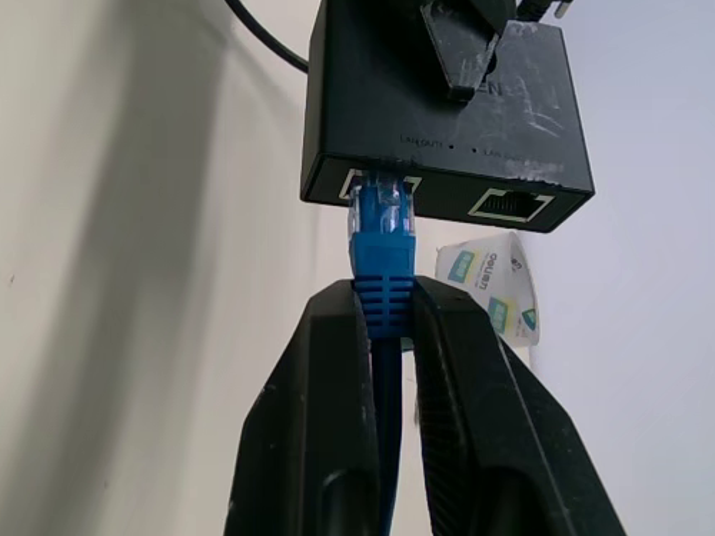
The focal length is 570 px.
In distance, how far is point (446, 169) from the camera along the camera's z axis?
110 mm

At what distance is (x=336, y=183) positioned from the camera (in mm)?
113

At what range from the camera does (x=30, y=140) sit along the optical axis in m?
0.158

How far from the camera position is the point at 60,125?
0.169 m

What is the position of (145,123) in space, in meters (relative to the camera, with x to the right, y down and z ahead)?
(-0.080, -0.054, 0.205)

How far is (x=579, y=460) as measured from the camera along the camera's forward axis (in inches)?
2.55

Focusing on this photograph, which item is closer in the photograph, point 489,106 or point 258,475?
point 258,475

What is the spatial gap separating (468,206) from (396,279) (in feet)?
0.104

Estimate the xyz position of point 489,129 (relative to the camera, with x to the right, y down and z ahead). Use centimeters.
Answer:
(2.7, -2.9, 11.6)

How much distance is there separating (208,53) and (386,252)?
0.191 metres

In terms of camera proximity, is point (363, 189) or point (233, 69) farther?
point (233, 69)

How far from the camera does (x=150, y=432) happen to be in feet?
0.587

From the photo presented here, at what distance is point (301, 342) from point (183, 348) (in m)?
0.136

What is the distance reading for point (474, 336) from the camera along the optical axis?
77mm

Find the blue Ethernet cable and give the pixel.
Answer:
(382,246)

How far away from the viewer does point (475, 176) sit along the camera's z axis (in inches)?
4.40

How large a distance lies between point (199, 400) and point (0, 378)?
0.246ft
